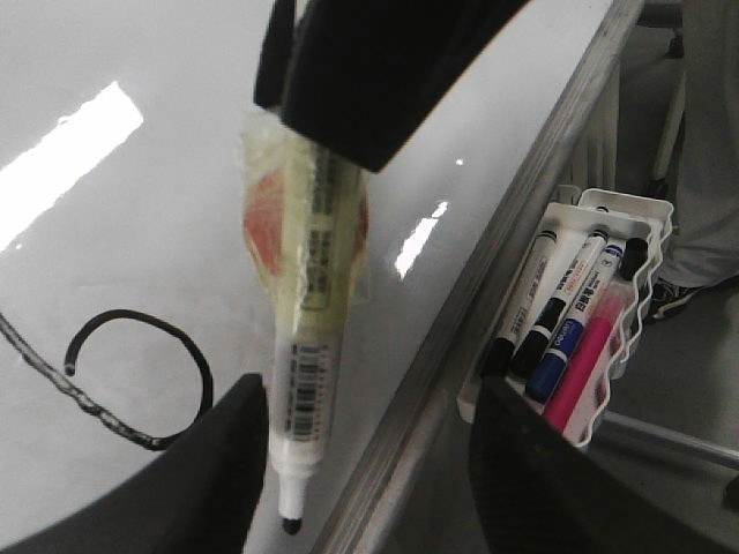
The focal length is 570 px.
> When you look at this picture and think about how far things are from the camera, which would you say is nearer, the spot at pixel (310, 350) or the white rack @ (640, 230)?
spot at pixel (310, 350)
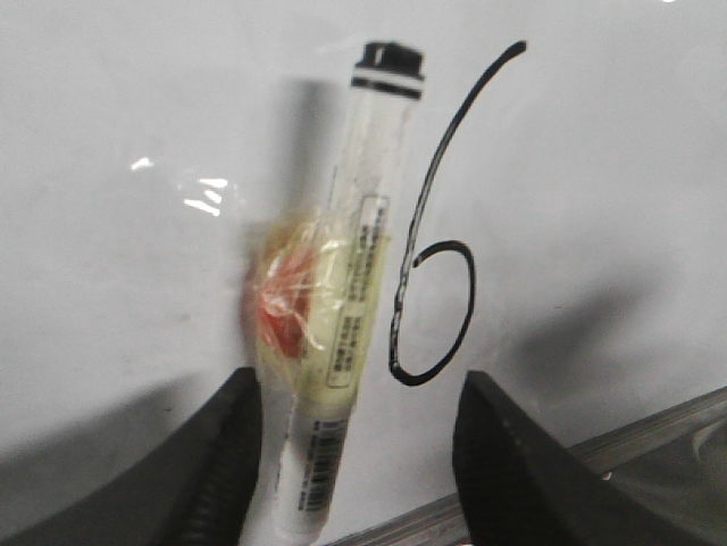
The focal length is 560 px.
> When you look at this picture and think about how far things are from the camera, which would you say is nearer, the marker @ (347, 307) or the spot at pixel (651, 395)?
marker @ (347, 307)
